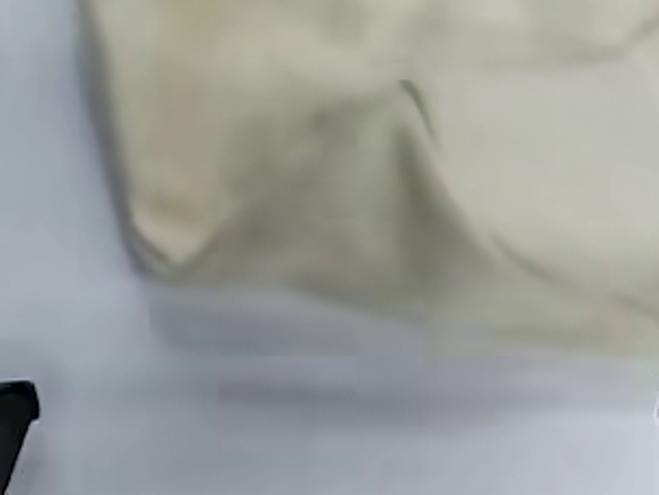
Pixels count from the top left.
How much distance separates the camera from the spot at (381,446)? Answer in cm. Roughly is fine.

11

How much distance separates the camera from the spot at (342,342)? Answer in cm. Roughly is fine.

12

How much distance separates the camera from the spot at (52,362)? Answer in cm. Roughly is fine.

11

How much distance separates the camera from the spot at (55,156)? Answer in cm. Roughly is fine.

12

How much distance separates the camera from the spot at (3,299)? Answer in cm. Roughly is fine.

11

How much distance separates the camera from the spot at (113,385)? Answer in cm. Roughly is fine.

11

